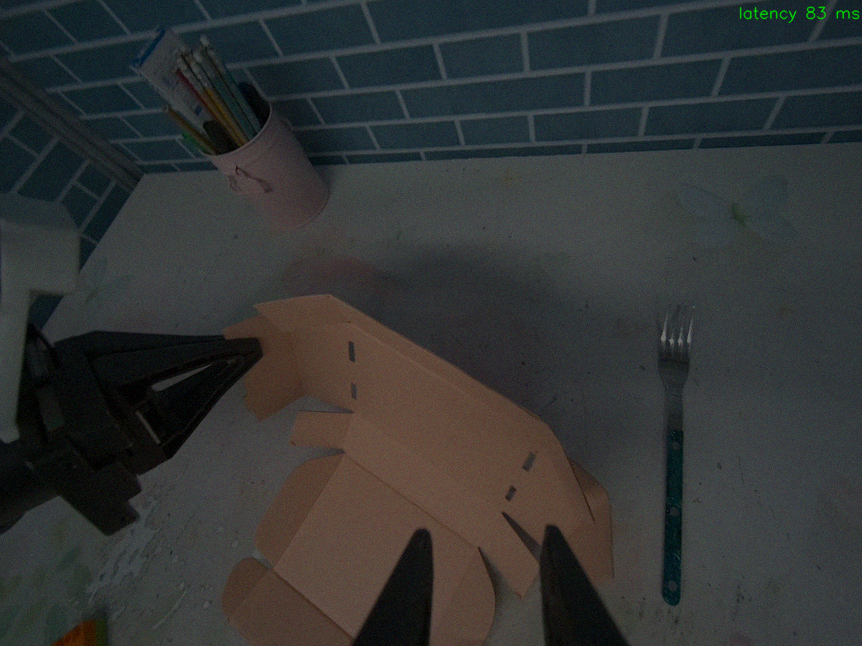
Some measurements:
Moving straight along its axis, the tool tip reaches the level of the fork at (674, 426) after 178 mm.
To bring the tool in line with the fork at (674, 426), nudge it right.
